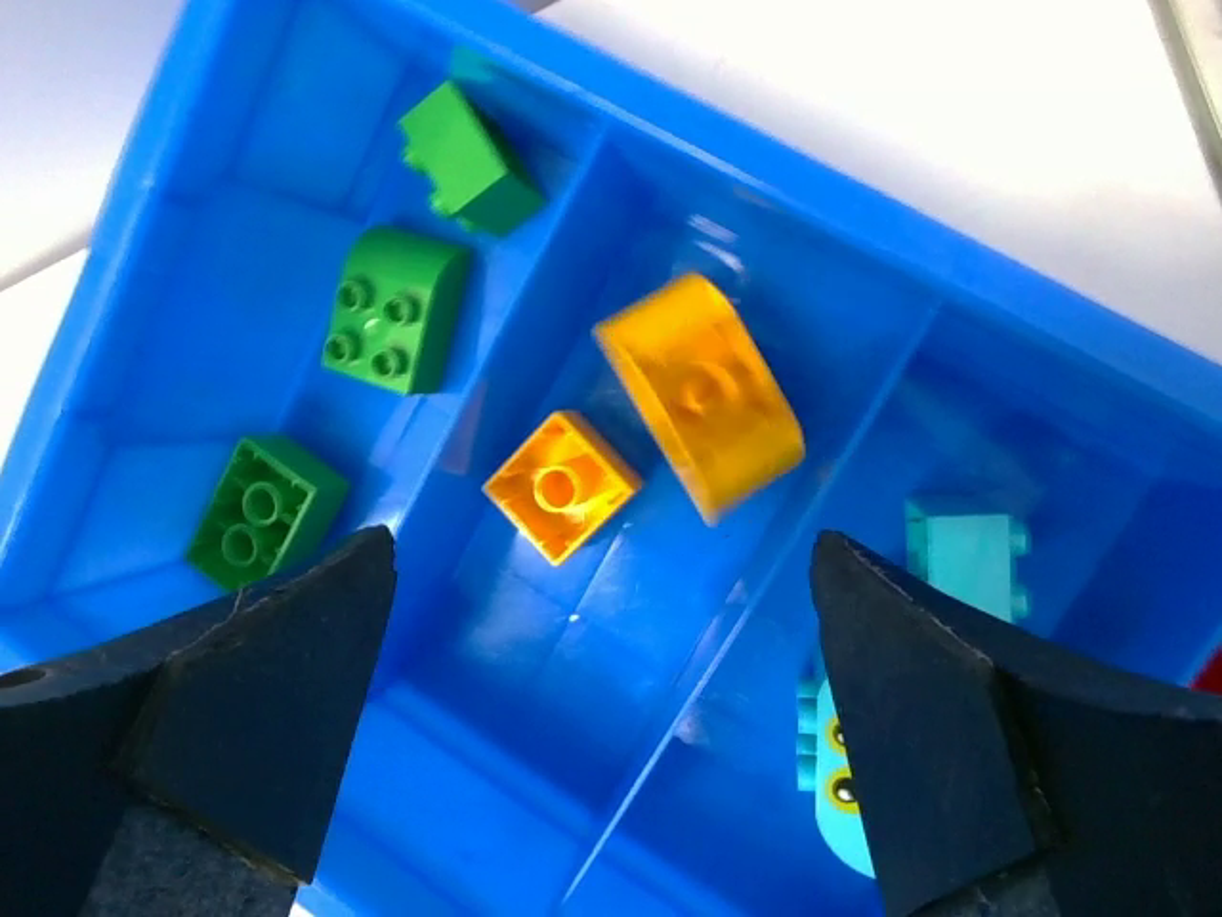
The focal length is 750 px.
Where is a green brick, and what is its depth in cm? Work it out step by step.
Position in the image: (405, 281)
Edges: (377, 385), (415, 235)
Span in pixels = √((415 − 377)² + (385 − 235)²) = 155 px
Real span ≈ 4.7 cm
Distance from the camera = focal length × real span / span in pixels = 750 × 4.7 / 155 = 22.7 cm
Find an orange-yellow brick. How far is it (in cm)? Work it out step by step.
Position in the image: (684, 358)
Edges: (649, 297), (761, 486)
Span in pixels = √((761 − 649)² + (486 − 297)²) = 220 px
Real span ≈ 5.8 cm
Distance from the camera = focal length × real span / span in pixels = 750 × 5.8 / 220 = 19.8 cm
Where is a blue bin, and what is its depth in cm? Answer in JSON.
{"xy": [575, 740], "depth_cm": 24.2}
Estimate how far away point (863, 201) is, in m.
0.135
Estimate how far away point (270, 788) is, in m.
0.101
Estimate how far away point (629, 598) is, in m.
0.234
